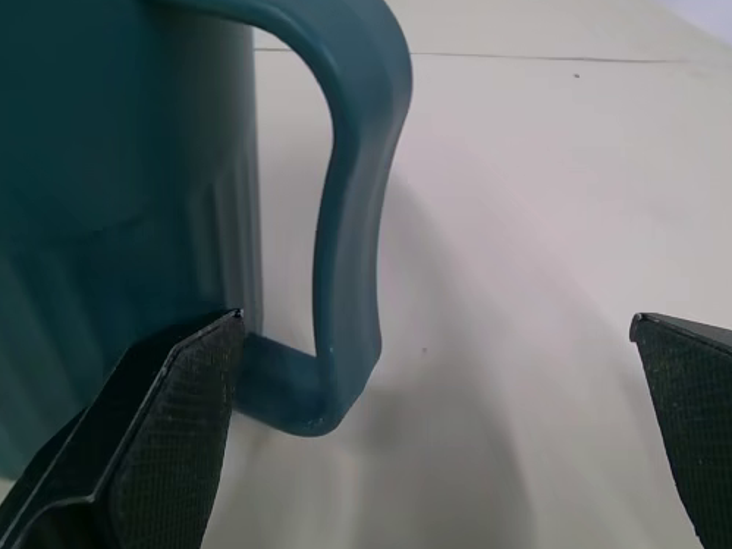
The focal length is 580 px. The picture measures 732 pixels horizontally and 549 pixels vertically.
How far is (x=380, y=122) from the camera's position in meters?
0.073

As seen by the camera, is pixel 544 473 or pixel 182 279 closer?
pixel 182 279

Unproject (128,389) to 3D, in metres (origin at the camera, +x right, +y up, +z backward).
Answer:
(-0.028, -0.013, -0.067)

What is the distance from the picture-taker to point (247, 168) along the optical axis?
93 mm

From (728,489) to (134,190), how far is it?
0.274 feet

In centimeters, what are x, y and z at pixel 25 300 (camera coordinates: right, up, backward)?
(-4.5, -0.3, -7.7)

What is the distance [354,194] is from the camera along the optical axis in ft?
0.251

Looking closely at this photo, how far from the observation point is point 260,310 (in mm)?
116

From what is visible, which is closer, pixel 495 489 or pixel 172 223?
pixel 172 223

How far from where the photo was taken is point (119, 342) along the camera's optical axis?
8.6 centimetres

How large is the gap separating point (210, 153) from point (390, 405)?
0.233 ft

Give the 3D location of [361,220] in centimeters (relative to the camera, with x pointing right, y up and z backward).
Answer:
(-0.1, 0.8, -8.3)

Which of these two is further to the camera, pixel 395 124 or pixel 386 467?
pixel 386 467

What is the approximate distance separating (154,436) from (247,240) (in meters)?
0.041

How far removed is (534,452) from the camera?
0.124 m

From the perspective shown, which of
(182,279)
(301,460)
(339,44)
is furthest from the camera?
(301,460)

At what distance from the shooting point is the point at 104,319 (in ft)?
0.269

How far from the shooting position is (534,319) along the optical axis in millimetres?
155

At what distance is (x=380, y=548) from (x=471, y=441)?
0.032 m

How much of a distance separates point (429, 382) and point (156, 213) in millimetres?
79

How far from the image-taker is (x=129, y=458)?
5.9 cm

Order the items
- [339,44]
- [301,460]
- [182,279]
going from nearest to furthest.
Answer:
[339,44] < [182,279] < [301,460]
